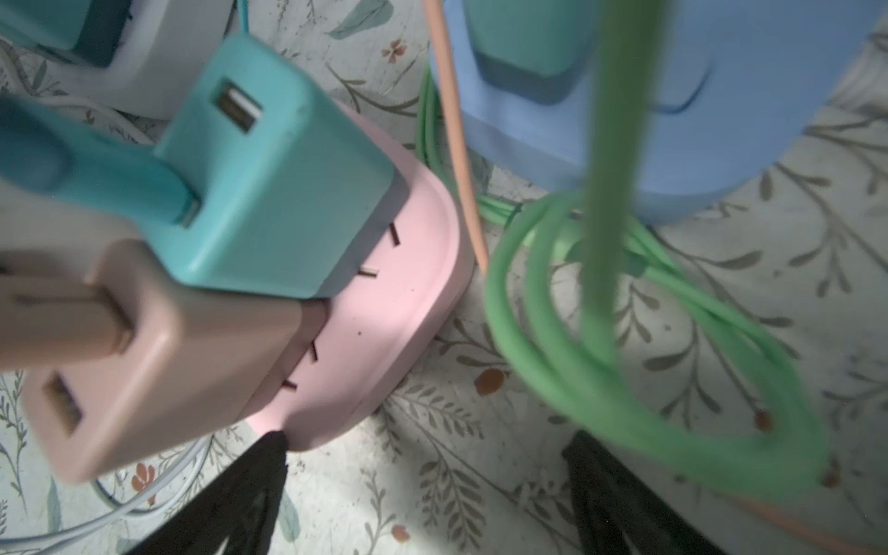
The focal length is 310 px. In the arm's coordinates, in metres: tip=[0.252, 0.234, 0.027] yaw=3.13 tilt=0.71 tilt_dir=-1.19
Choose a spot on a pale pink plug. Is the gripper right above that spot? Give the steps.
Pale pink plug: at (158, 366)
Where the gripper would land: (440, 430)
Offset right in the picture ≈ -0.029 m
Offset up in the picture ≈ 0.027 m
Picture right, in the arm's axes = (cos(yaw), sin(yaw)) = (cos(3.13), sin(3.13)) = (-1.000, 0.012)
Picture up, in the arm's axes = (-sin(yaw), cos(yaw)) = (-0.012, -1.000)
Move = offset right × picture right + offset up × picture up = -0.029 × (-1.000, 0.012) + 0.027 × (-0.012, -1.000) = (0.029, -0.027) m
New position = tip + move = (0.252, 0.234) + (0.029, -0.027) = (0.281, 0.207) m
Distance to move = √(0.029² + (-0.027)²) = 0.040 m
Lined up (within 0.02 m)? 0.040 ≥ 0.02, so no
